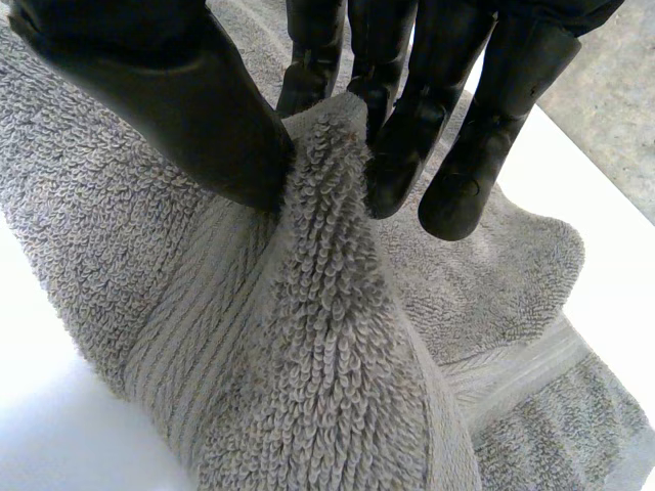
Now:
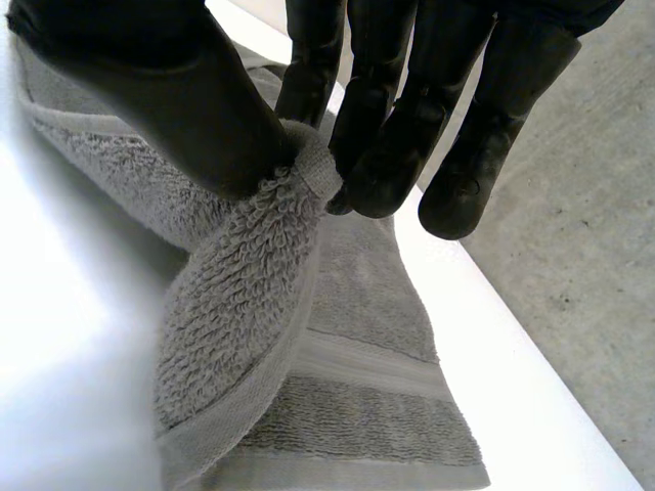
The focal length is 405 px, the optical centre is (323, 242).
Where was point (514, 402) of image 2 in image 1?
[615, 244]
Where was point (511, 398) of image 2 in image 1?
[611, 241]
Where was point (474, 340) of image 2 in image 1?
[569, 192]
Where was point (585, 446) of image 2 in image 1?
out of view
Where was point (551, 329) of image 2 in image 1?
[642, 178]
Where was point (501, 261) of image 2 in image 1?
[584, 115]
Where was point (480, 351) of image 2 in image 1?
[576, 201]
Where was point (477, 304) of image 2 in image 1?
[564, 160]
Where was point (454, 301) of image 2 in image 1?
[544, 158]
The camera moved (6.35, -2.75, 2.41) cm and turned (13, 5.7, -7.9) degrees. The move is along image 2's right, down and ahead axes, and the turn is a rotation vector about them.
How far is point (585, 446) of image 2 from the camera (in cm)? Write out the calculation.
Match in image 1: out of view, so can't triangulate
Depth by eye ≈ 49.0 cm
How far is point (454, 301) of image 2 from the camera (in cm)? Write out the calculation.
Match in image 1: (544, 158)
Lens distortion: small
Corrected for the turn = (544, 158) rotated by (-13, -5.7, 7.9) degrees = (495, 279)
Disparity in x = 495 − 454 = 41 px
Pixels from centre = 495 − 323 = 172 px
Depth = (focal length × move right − pixels from centre × move ahead) / disparity = (405 × 6.35 − 172 × 2.41) / 41 = (2571.75 − 414.52) / 41 = 2157.23 / 41 = 52.6 cm
